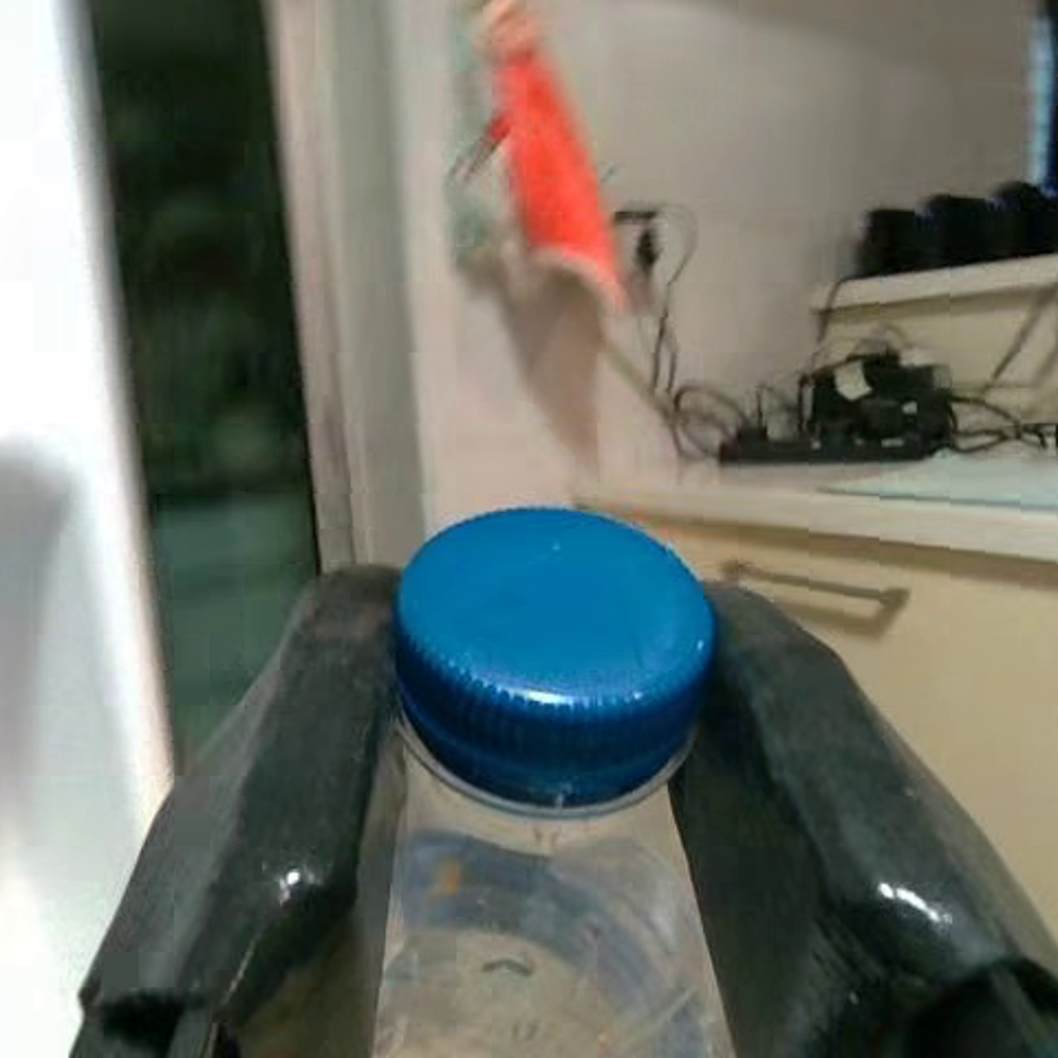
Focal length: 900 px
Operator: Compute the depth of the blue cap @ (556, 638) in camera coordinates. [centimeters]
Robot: Its depth is about 7.5 centimeters.
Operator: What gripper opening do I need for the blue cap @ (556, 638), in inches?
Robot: Around 1.0 inches, I'd say.
